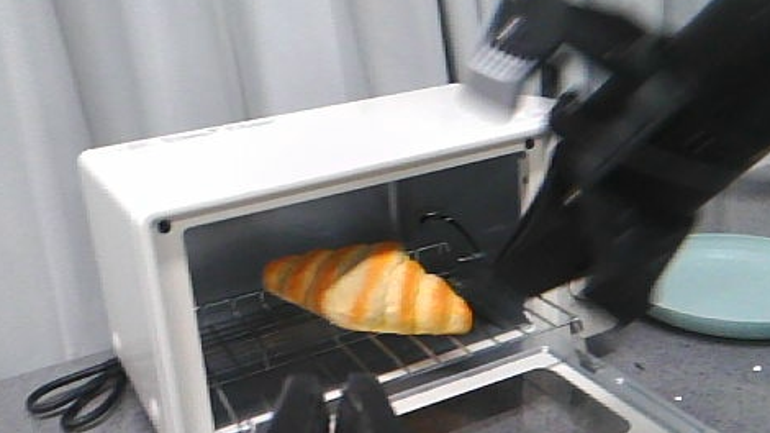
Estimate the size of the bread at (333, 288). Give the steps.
Actual span ≈ 13.8 cm
Edges: (266, 288), (451, 288)
Span in pixels = 451 − 266 = 185 px
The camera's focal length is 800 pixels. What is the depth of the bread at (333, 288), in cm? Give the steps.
Depth = focal length × actual span ÷ span in pixels = 800 × 13.8 ÷ 185 = 59.7 cm
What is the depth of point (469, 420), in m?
0.580
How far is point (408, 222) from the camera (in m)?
0.735
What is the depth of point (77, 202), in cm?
70.3
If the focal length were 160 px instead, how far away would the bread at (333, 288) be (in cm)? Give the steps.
Depth = focal length × actual span ÷ span in pixels = 160 × 13.8 ÷ 185 = 11.9 cm
